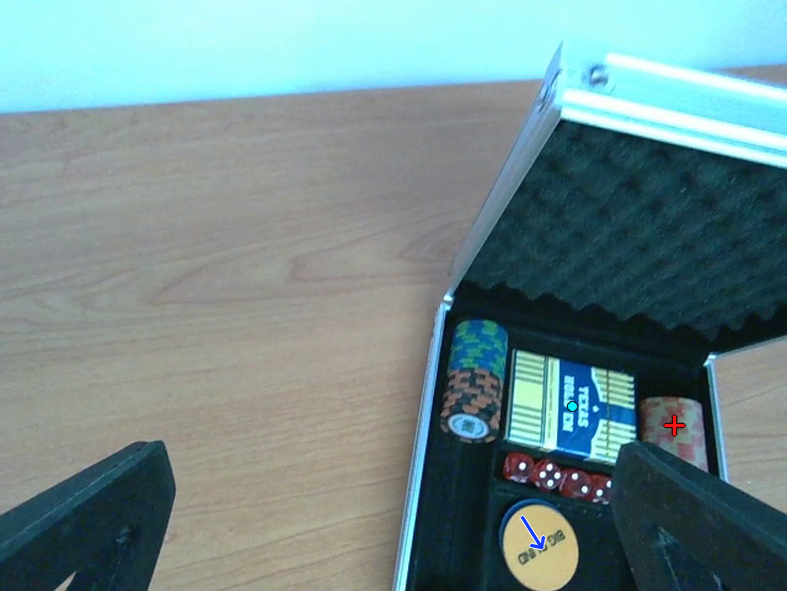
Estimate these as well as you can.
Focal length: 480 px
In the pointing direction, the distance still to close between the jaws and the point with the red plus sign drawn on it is 7.1 inches.
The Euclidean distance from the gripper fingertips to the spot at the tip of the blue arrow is 10.2 inches.
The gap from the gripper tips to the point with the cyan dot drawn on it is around 10.7 inches.
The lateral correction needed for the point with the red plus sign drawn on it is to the right.
